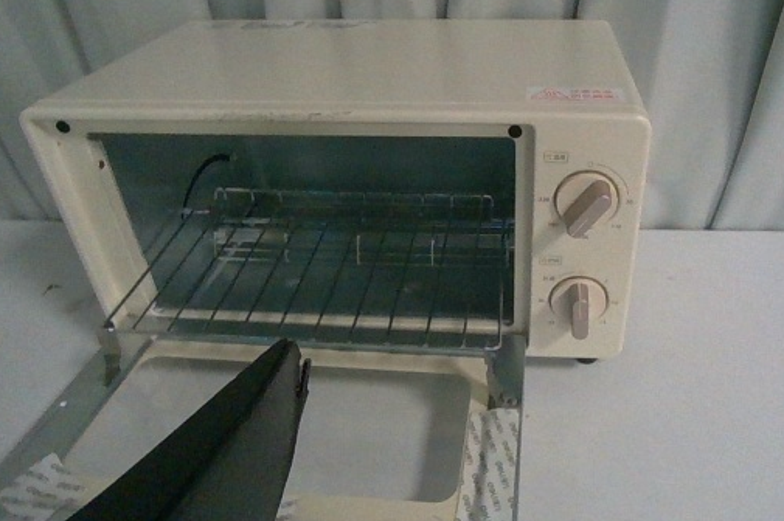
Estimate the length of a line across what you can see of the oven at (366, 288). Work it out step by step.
Physical span: about 35.4 cm
Opposite edges: (84, 262), (625, 312)
Span in the image = sqrt((625 - 84)^2 + (312 - 262)^2) = 543 px
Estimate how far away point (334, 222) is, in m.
0.529
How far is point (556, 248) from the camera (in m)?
0.370
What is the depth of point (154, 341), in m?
0.442
